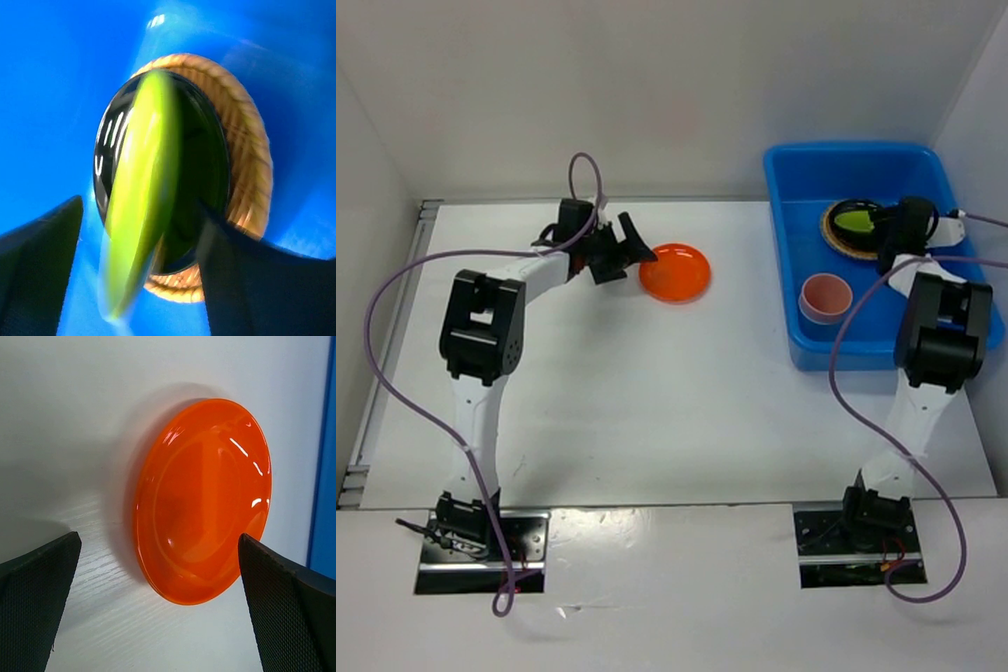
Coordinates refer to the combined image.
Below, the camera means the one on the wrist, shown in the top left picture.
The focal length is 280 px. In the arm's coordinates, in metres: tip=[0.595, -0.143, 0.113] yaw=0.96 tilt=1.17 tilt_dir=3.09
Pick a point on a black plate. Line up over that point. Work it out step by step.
Black plate: pixel (200, 175)
Going straight down, the gripper lands at: (136, 201)
Offset right in the picture ≈ 0.025 m
Offset up in the picture ≈ 0.014 m
Picture right, in the arm's axes = (cos(yaw), sin(yaw)) = (cos(0.96), sin(0.96)) = (0.574, 0.819)
Picture up, in the arm's axes = (-sin(yaw), cos(yaw)) = (-0.819, 0.574)
Move = offset right × picture right + offset up × picture up = 0.025 × (0.574, 0.819) + 0.014 × (-0.819, 0.574) = (0.003, 0.029) m
Goal = tip + move = (0.595, -0.143) + (0.003, 0.029) = (0.598, -0.114) m
Distance to move = √(0.003² + 0.029²) = 0.029 m
Lined up already (within 0.02 m)? 0.029 ≥ 0.02, so no
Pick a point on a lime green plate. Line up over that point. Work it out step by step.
Lime green plate: pixel (141, 189)
Going straight down, the gripper lands at: (136, 201)
Offset right in the picture ≈ 0.021 m
Offset up in the picture ≈ 0.007 m
Picture right, in the arm's axes = (cos(yaw), sin(yaw)) = (cos(0.96), sin(0.96)) = (0.574, 0.819)
Picture up, in the arm's axes = (-sin(yaw), cos(yaw)) = (-0.819, 0.574)
Move = offset right × picture right + offset up × picture up = 0.021 × (0.574, 0.819) + 0.007 × (-0.819, 0.574) = (0.006, 0.021) m
Goal = tip + move = (0.595, -0.143) + (0.006, 0.021) = (0.601, -0.122) m
Distance to move = √(0.006² + 0.021²) = 0.022 m
Lined up already (within 0.02 m)? 0.022 ≥ 0.02, so no
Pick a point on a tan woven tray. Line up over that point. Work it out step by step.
Tan woven tray: pixel (254, 168)
Going straight down, the gripper lands at: (136, 201)
Offset right in the picture ≈ 0.043 m
Offset up in the picture ≈ 0.018 m
Picture right, in the arm's axes = (cos(yaw), sin(yaw)) = (cos(0.96), sin(0.96)) = (0.574, 0.819)
Picture up, in the arm's axes = (-sin(yaw), cos(yaw)) = (-0.819, 0.574)
Move = offset right × picture right + offset up × picture up = 0.043 × (0.574, 0.819) + 0.018 × (-0.819, 0.574) = (0.010, 0.046) m
Goal = tip + move = (0.595, -0.143) + (0.010, 0.046) = (0.605, -0.097) m
Distance to move = √(0.010² + 0.046²) = 0.047 m
Lined up already (within 0.02 m)? 0.047 ≥ 0.02, so no
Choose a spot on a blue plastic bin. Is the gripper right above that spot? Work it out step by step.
Blue plastic bin: pixel (22, 105)
Going straight down, the gripper lands at: (136, 201)
Offset right in the picture ≈ -0.136 m
Offset up in the picture ≈ 0.074 m
Picture right, in the arm's axes = (cos(yaw), sin(yaw)) = (cos(0.96), sin(0.96)) = (0.574, 0.819)
Picture up, in the arm's axes = (-sin(yaw), cos(yaw)) = (-0.819, 0.574)
Move = offset right × picture right + offset up × picture up = -0.136 × (0.574, 0.819) + 0.074 × (-0.819, 0.574) = (-0.139, -0.069) m
Goal = tip + move = (0.595, -0.143) + (-0.139, -0.069) = (0.456, -0.212) m
Distance to move = √((-0.139)² + (-0.069)²) = 0.155 m
Lined up (within 0.02 m)? 0.155 ≥ 0.02, so no
